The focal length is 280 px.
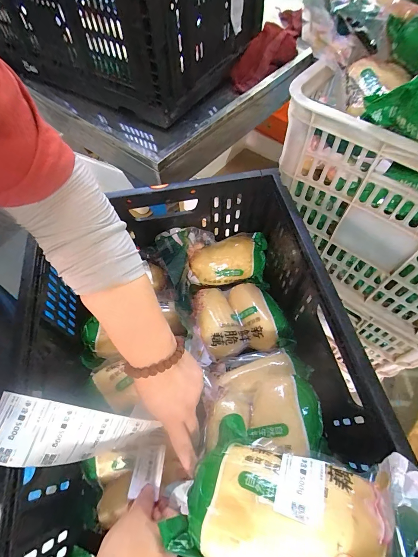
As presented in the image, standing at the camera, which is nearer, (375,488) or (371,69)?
(375,488)

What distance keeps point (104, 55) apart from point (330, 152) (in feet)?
1.67

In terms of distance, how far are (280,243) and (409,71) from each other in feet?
0.92

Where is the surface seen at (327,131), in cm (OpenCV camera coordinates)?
(16.0, -19.9, 38.4)

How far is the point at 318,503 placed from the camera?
24.9 cm

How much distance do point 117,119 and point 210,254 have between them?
369 mm

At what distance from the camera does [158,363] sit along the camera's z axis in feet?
1.05

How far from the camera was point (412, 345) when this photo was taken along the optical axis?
540mm

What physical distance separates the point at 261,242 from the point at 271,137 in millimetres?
973

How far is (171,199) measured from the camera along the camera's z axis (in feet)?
1.59

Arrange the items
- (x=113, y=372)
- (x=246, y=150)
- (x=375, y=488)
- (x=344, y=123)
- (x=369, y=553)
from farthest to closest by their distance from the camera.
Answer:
(x=246, y=150) > (x=113, y=372) > (x=344, y=123) > (x=375, y=488) > (x=369, y=553)

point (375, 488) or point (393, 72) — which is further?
point (393, 72)

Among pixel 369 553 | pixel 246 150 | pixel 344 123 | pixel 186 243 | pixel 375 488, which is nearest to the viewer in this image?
pixel 369 553

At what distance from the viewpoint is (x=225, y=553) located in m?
0.25

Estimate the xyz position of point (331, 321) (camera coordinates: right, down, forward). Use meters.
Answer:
(0.153, 0.053, 0.356)

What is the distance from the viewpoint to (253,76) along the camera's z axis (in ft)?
2.41

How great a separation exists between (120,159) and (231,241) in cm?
29.7

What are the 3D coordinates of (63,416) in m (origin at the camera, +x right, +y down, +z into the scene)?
(-0.156, 0.149, 0.305)

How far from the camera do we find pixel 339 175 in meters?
0.43

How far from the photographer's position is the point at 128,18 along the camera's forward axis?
48.4 cm

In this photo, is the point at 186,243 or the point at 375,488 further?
the point at 186,243

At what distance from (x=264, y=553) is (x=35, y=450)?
233mm

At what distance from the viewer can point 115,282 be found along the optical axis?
30.1cm
